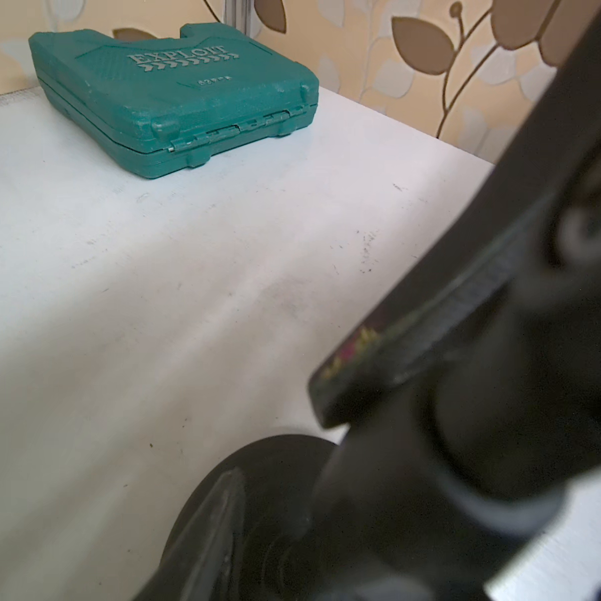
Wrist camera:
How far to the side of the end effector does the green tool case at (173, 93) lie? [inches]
4.9 inches to the left
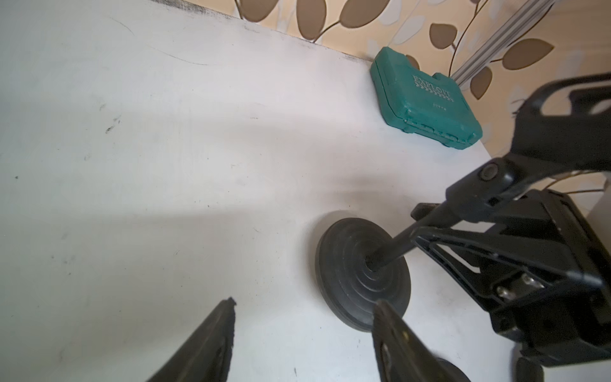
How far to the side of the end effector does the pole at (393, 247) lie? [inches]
3.2 inches to the right
